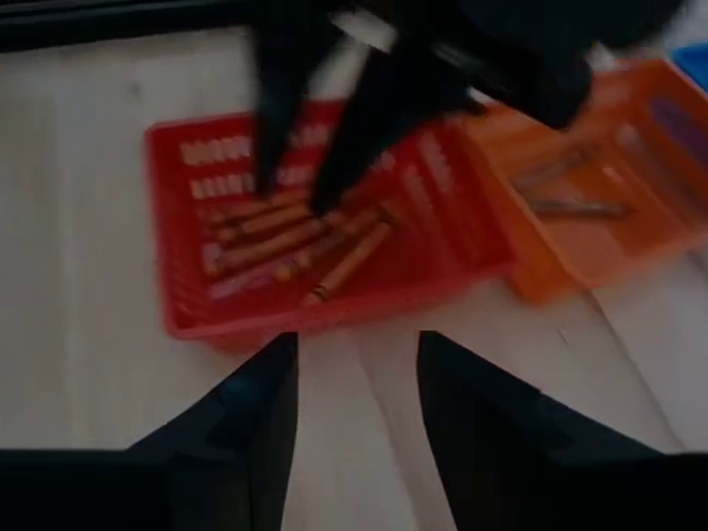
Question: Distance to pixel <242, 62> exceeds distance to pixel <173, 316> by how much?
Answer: Roughly 15.6 cm farther from the camera.

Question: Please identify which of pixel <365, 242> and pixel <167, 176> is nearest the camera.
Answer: Pixel <167, 176> is in front.

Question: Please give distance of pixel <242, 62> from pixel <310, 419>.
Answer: Around 24.9 cm.

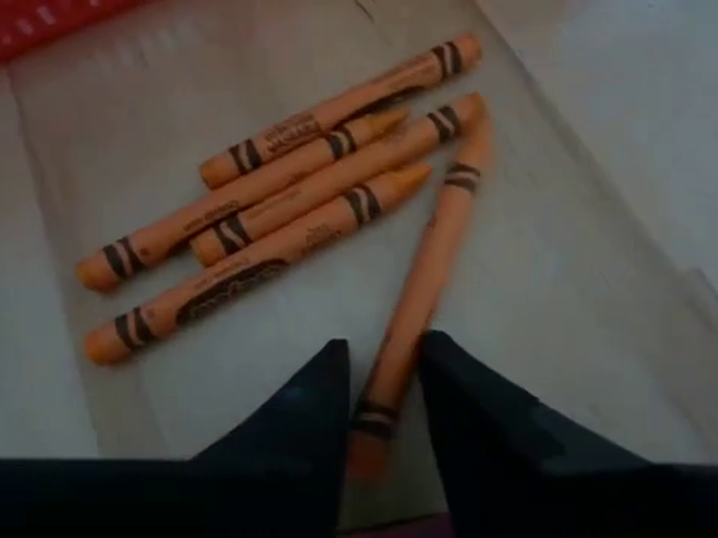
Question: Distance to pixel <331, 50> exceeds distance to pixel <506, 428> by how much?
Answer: Roughly 7.4 cm farther from the camera.

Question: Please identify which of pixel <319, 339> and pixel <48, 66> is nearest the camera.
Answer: Pixel <319, 339> is in front.

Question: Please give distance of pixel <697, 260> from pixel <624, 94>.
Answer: Around 4.8 cm.

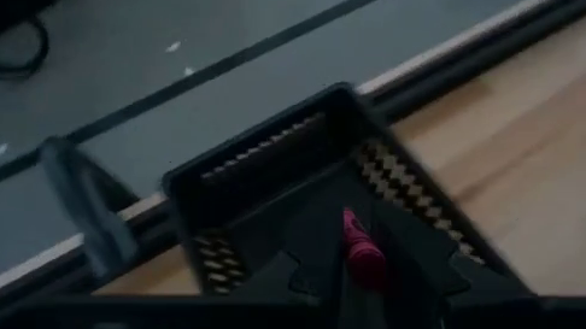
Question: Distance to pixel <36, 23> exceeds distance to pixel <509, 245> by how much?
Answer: Roughly 158.3 cm farther from the camera.

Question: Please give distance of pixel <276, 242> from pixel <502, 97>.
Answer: Around 17.7 cm.

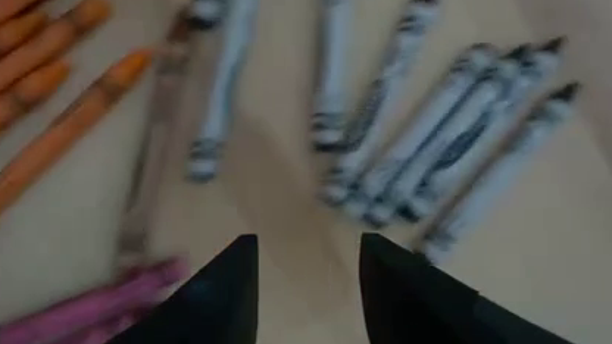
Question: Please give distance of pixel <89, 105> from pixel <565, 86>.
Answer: Around 17.9 cm.

